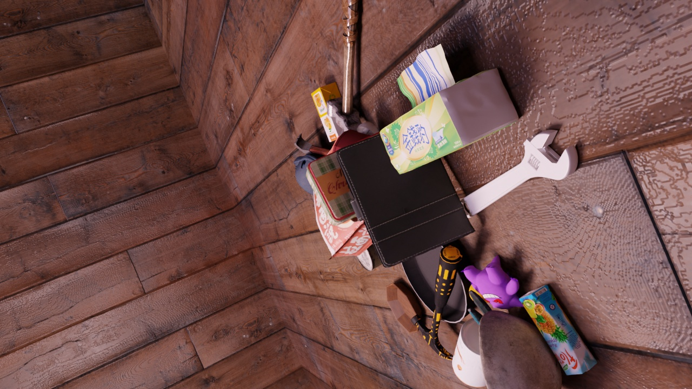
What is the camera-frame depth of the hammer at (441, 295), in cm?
91.2
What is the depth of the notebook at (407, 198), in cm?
80.5
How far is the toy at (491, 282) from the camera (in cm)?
78.5
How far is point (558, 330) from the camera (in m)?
0.692
